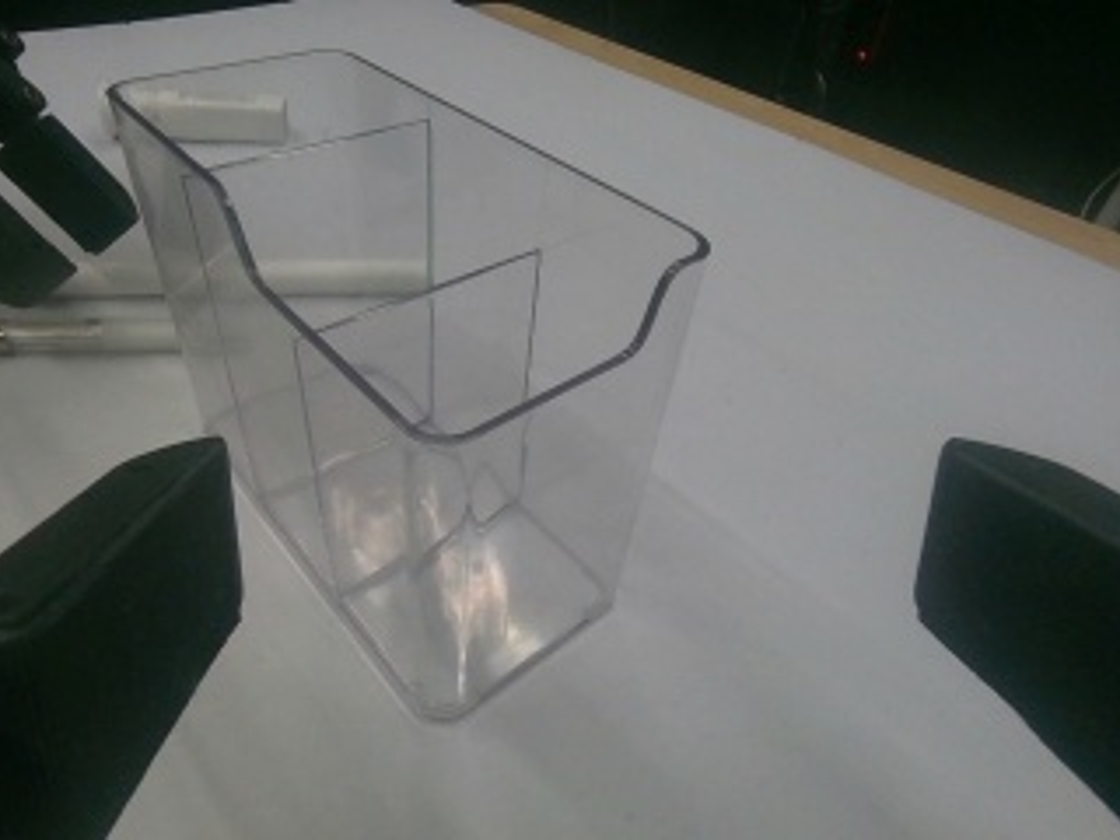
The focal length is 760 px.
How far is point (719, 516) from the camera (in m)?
0.220
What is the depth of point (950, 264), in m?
0.343
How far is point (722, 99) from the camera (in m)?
0.542
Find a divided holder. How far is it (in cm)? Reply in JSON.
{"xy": [428, 292], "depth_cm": 15.0}
